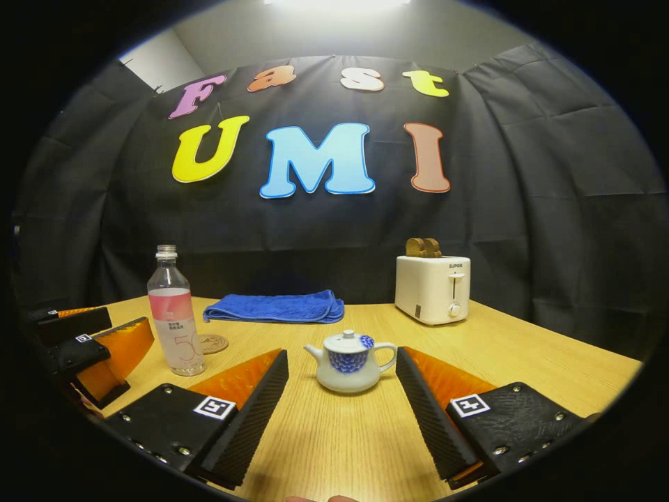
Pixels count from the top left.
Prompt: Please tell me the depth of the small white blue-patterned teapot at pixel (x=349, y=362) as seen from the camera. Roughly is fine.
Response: 22 centimetres

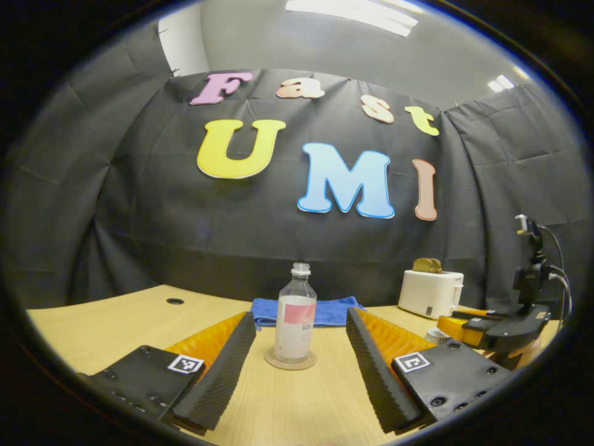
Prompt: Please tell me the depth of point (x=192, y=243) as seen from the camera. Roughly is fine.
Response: 62 centimetres

